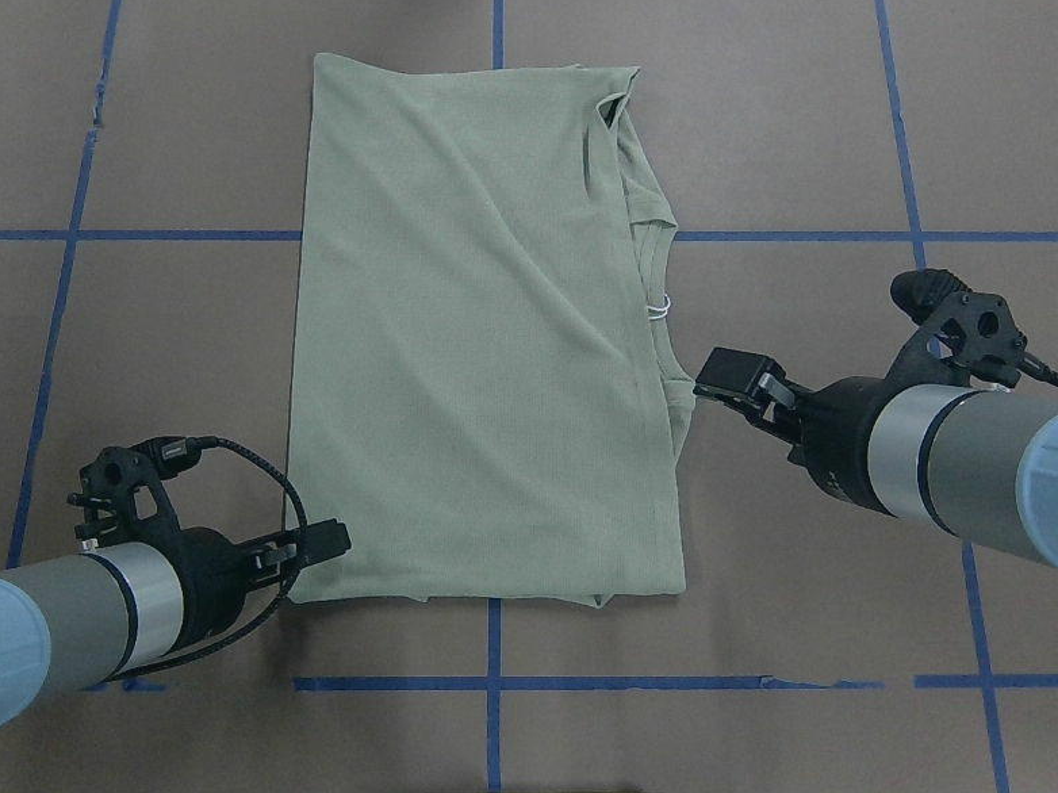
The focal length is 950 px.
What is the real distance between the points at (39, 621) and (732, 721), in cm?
51.6
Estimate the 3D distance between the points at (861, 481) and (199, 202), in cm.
66.4
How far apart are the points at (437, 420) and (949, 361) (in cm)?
43.1
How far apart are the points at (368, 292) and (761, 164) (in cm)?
40.3
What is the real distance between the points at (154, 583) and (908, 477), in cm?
42.8
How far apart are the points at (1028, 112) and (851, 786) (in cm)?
66.4
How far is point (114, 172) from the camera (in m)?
0.925
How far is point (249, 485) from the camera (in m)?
0.810
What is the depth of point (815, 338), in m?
0.866
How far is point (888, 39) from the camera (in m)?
0.980
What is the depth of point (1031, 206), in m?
0.920
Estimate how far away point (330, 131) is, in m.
0.917
